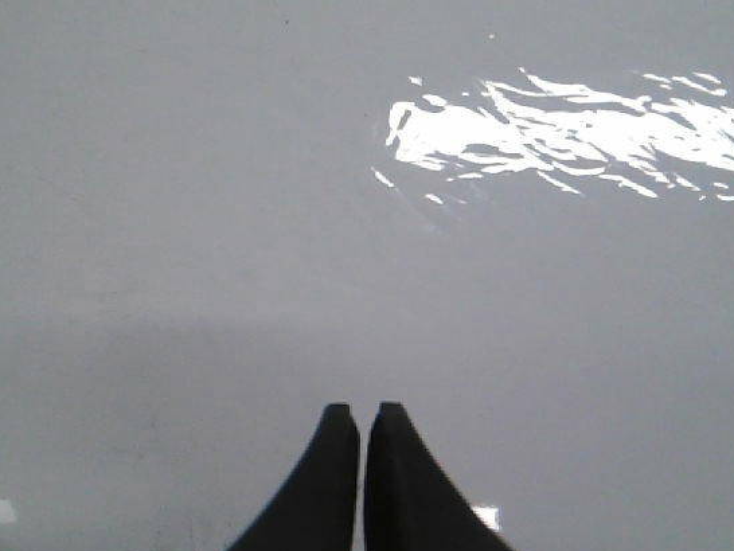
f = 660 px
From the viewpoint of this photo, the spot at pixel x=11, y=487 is 0.180 m away.
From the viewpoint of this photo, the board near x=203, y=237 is 0.190 m away.
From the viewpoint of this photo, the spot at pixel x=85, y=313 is 0.186 m away.
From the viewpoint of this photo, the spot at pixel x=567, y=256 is 0.203 m away.
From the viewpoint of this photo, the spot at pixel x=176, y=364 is 0.185 m away.
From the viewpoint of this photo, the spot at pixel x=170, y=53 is 0.199 m away.
